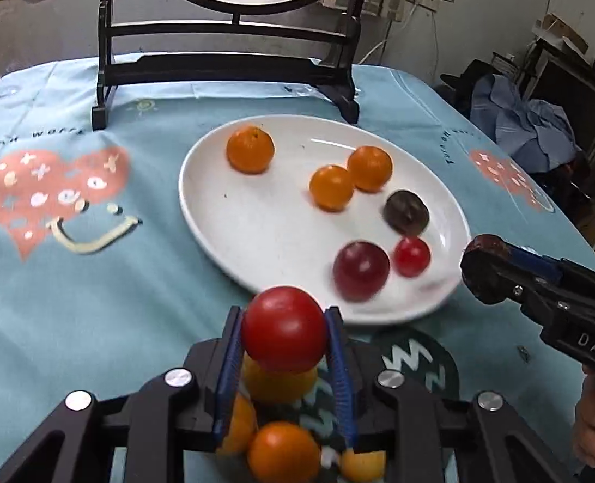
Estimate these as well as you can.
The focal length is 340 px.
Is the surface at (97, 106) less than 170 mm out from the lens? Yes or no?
No

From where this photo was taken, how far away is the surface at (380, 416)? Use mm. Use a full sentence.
Along the camera's viewing axis, the surface at (380, 416) is 67 mm out.

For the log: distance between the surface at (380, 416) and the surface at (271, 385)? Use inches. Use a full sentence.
A string stretched from the surface at (380, 416) to the surface at (271, 385) would measure 4.1 in.

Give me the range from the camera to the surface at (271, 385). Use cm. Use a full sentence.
The camera is separated from the surface at (271, 385) by 16.1 cm.

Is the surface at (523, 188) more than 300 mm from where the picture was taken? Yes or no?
Yes

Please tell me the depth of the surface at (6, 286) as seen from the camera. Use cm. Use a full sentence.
In camera coordinates, the surface at (6, 286) has a depth of 16.8 cm.

